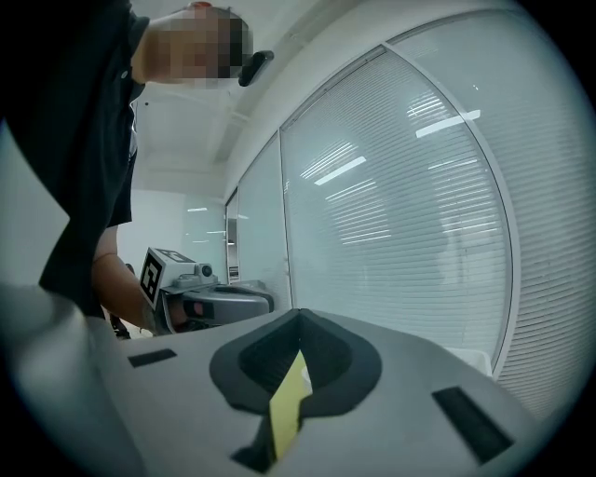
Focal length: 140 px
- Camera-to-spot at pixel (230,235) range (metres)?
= 2.34
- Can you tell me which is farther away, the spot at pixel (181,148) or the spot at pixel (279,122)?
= spot at pixel (181,148)
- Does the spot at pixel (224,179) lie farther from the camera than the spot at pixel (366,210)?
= yep
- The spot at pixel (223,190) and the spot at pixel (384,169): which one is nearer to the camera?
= spot at pixel (384,169)
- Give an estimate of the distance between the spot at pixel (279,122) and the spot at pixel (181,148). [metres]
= 2.41
